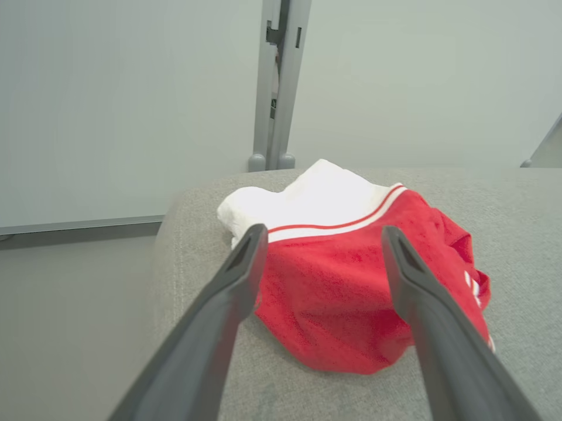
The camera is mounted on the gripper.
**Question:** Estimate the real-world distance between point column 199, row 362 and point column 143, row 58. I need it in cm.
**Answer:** approximately 56.0 cm

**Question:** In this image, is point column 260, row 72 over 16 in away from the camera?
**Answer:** yes

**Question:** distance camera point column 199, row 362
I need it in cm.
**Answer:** approximately 6.4 cm

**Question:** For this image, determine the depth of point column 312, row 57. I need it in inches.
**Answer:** approximately 21.9 in

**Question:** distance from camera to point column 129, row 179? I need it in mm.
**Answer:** approximately 628 mm

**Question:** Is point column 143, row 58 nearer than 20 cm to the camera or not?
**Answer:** no

